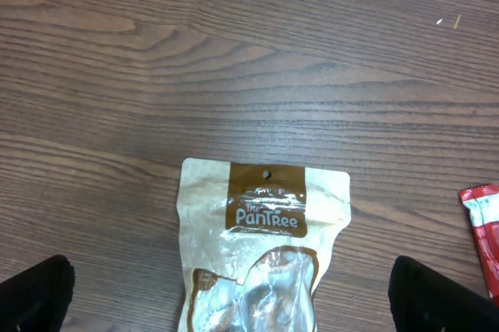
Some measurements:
The side-to-side move that centers the gripper on the tan snack pouch near <266, 212> is three centimetres to the right.
The depth of the tan snack pouch near <266, 212> is twenty-six centimetres.
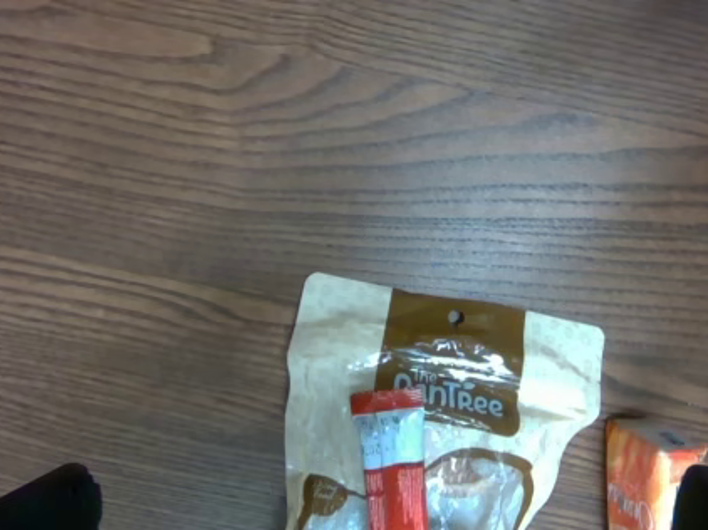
The side-to-side move that centers the gripper on the snack bag near <499, 363> is six centimetres to the right.
The depth of the snack bag near <499, 363> is twenty-six centimetres.
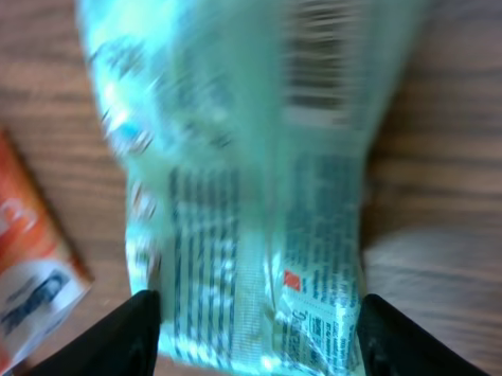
The side-to-side move that centers the gripper on the snack bag near <6, 280> is nine centimetres to the left.
The depth of the snack bag near <6, 280> is twelve centimetres.
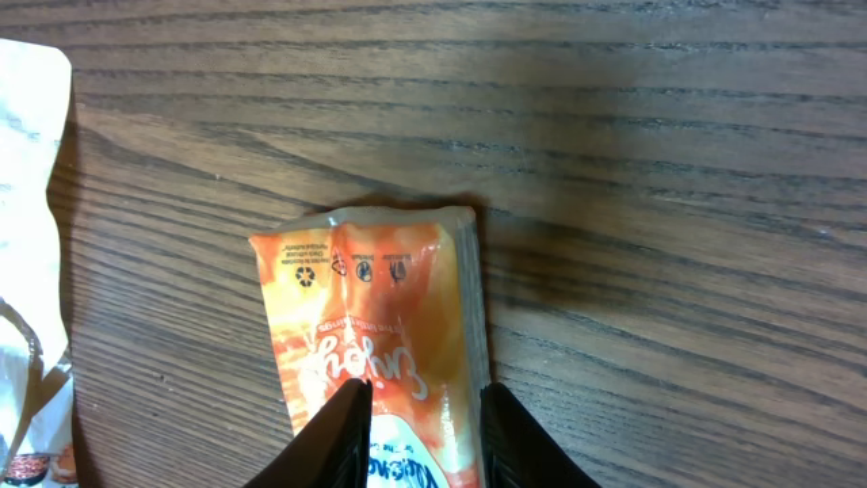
The depth of the orange Kimberly-Clark tissue pack near <371, 283> is nine centimetres.
